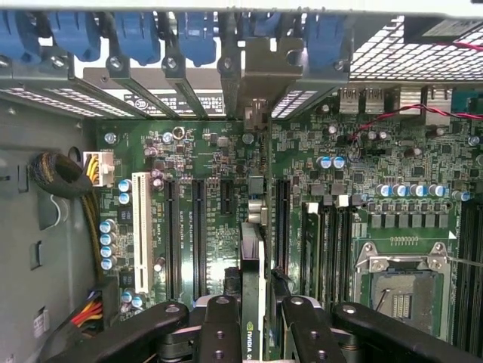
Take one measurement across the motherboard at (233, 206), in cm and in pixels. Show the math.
True span ≈ 27.4 cm
Edges: (100, 198), (460, 222)
Span in pixels = √((460 − 100)² + (222 − 198)²) = 361 px
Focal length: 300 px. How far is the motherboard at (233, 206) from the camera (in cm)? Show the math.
Distance = focal length × true span / span in pixels = 300 × 27.4 / 361 = 22.8 cm
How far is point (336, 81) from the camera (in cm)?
11.0
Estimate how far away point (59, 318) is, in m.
0.182
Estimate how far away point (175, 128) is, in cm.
21.6
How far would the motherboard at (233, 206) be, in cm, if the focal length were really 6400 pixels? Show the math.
Distance = focal length × true span / span in pixels = 6400 × 27.4 / 361 = 485.8 cm
